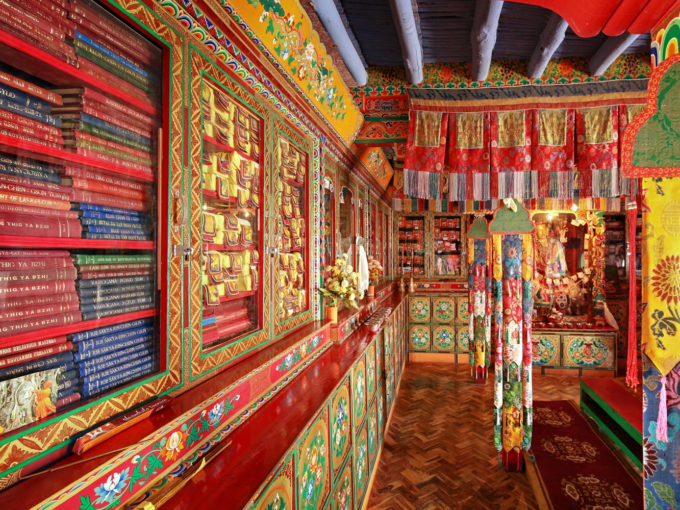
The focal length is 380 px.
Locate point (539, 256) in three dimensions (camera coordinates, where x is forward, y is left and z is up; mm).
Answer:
(8286, -4363, -39)

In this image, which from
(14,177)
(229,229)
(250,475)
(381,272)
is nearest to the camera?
(14,177)

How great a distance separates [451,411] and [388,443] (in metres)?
1.49

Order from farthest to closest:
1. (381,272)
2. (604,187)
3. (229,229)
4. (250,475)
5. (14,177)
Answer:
(381,272), (604,187), (229,229), (250,475), (14,177)

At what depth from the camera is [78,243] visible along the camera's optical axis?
3.61 feet

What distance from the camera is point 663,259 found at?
1335 mm

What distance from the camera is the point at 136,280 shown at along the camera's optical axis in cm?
132

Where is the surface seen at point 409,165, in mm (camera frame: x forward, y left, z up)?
(3344, -612, 783)

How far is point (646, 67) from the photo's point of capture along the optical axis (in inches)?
124

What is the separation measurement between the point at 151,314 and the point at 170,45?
0.99m

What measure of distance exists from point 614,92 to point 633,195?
7.11 feet

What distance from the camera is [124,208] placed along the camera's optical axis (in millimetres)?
1281

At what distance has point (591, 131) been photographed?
316 centimetres

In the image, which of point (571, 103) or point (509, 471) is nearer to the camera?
point (571, 103)

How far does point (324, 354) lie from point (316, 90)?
200 centimetres

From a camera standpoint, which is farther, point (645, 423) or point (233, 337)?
point (233, 337)

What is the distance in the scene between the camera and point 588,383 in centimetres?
510

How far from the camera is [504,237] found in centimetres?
422

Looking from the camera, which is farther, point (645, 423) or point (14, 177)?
point (645, 423)

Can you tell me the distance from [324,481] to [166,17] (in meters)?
2.25

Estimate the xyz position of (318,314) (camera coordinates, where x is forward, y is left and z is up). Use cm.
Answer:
(323, 18, -50)

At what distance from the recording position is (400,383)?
7099mm

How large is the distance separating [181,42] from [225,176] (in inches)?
22.3
